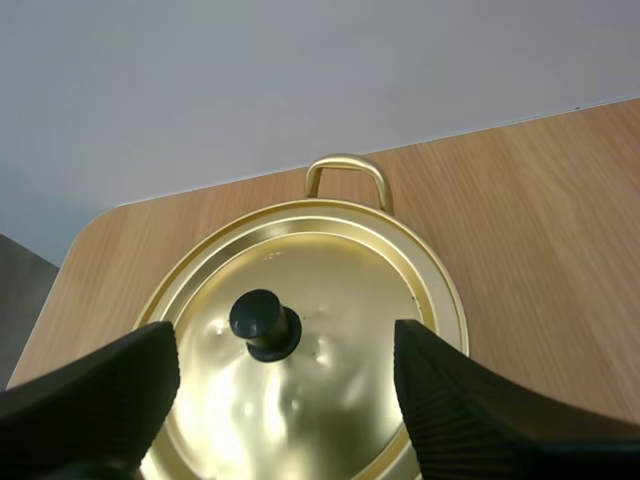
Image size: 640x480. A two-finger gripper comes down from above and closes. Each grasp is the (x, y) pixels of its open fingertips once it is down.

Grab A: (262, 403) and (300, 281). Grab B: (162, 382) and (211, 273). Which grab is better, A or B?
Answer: A

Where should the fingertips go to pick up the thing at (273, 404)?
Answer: [[215, 314], [349, 357]]

